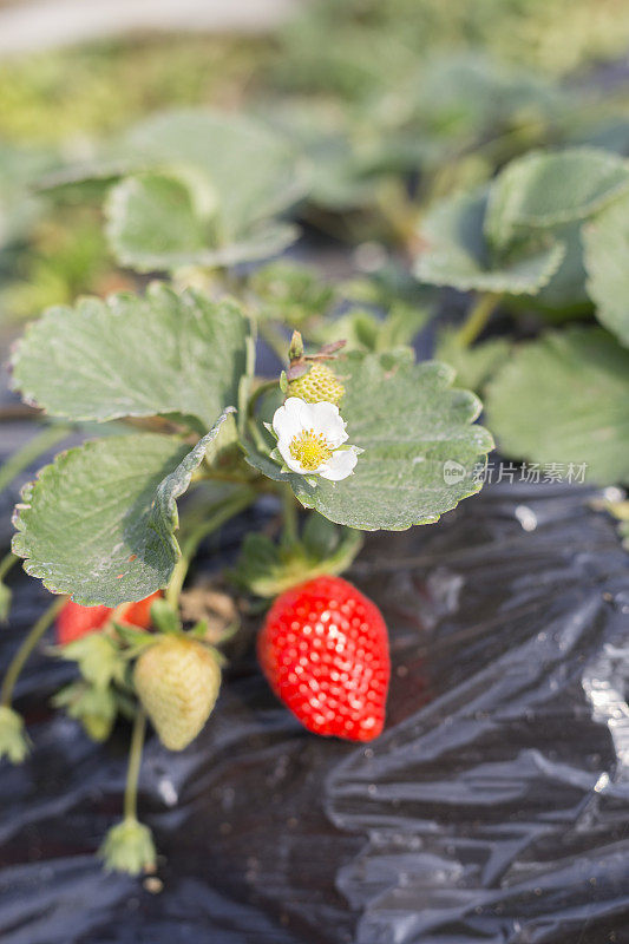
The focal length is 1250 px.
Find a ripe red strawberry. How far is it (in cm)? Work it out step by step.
Pixel: (328, 657)
Edge pixels: (301, 584), (358, 740)
Size in the image = √((358 - 301)² + (740 - 584)²) = 166 px
Physical size ≈ 4.4 cm
Distance from the camera = focal length × physical size / size in the image = 1250 × 4.4 / 166 = 33.1 cm
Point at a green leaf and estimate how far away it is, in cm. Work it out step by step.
Pixel: (399, 446)
Edge pixels: (328, 517), (453, 373)
Size in the image = √((453 - 328)² + (517 - 373)²) = 191 px
Physical size ≈ 4.7 cm
Distance from the camera = focal length × physical size / size in the image = 1250 × 4.7 / 191 = 30.8 cm
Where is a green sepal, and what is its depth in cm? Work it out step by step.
Pixel: (296, 557)
Edge pixels: (234, 576), (361, 537)
Size in the image = √((361 - 234)² + (576 - 537)²) = 133 px
Physical size ≈ 3.7 cm
Distance from the camera = focal length × physical size / size in the image = 1250 × 3.7 / 133 = 34.8 cm
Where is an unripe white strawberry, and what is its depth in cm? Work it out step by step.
Pixel: (177, 688)
Edge pixels: (177, 636), (178, 749)
Size in the image = √((178 - 177)² + (749 - 636)²) = 113 px
Physical size ≈ 3.0 cm
Distance from the camera = focal length × physical size / size in the image = 1250 × 3.0 / 113 = 33.2 cm
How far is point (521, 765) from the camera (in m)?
0.331
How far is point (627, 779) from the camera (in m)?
0.325
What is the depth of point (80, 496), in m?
0.314
